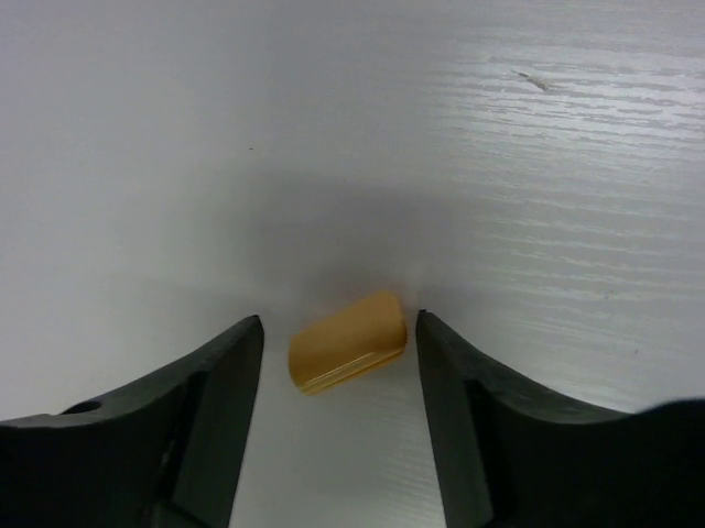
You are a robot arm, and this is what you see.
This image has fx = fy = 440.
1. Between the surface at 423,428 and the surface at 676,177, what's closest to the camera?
The surface at 676,177.
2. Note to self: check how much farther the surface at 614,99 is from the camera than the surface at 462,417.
3.8 centimeters.
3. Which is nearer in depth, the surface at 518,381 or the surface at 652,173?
The surface at 518,381.
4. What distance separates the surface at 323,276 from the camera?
15.5 centimeters.
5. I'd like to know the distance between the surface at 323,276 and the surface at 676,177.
11.3 centimeters.
